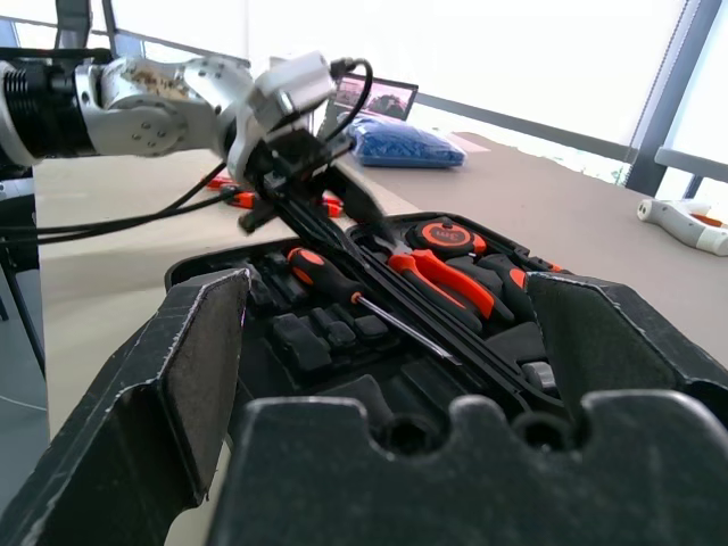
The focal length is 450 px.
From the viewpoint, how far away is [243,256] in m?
0.348

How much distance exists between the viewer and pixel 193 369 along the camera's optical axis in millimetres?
67

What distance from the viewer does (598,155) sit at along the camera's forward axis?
83.5 centimetres

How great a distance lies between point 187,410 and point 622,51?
0.942 meters

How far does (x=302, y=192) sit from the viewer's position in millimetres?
310

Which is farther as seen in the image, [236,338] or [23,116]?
[23,116]

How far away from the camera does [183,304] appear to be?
7.2 centimetres

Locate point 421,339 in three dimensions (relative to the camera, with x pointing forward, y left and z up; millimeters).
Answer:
(281, -39, -42)

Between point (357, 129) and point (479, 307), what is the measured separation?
0.430 m

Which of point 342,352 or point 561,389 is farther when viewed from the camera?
point 342,352

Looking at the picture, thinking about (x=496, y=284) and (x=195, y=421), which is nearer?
(x=195, y=421)

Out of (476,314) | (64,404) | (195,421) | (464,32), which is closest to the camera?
(195,421)

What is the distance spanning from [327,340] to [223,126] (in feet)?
0.526

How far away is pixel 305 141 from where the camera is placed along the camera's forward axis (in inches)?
11.51

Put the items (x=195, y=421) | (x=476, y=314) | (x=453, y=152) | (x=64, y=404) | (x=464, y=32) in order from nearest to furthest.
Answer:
(x=195, y=421)
(x=64, y=404)
(x=476, y=314)
(x=453, y=152)
(x=464, y=32)

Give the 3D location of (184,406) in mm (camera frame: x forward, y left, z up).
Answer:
(63, 25, -19)

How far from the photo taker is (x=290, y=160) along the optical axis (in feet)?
0.961

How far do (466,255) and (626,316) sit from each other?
0.330 metres

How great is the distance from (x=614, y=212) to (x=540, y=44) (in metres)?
0.449

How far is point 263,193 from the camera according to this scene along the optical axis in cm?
30.9

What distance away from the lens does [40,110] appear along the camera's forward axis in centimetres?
28.4

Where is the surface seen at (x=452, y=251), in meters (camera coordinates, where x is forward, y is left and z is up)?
(0.389, -0.080, 0.017)

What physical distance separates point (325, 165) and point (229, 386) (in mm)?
255
